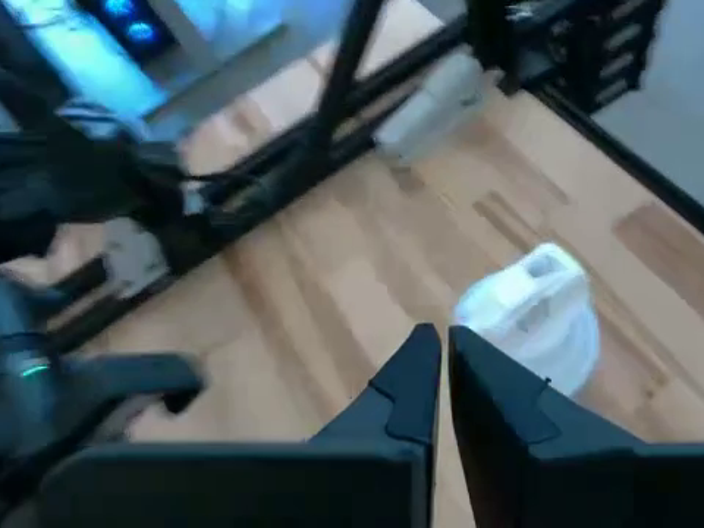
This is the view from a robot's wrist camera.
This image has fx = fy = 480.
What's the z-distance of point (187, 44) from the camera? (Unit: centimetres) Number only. 209
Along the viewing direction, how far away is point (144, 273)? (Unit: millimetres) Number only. 483
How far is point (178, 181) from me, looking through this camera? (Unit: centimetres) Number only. 43
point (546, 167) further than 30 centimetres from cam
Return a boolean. True
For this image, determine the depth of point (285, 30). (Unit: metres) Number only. 2.06
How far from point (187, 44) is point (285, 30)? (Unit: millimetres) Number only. 418
